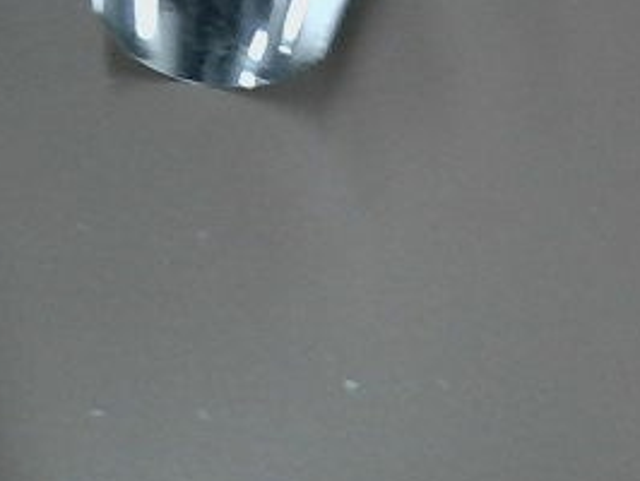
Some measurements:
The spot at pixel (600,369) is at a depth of 0.358 m.
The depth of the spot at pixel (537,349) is 0.355 m.
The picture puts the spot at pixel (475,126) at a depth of 0.349 m.
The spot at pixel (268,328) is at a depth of 0.343 m.
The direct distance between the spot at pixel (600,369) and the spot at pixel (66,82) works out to 0.189 m.
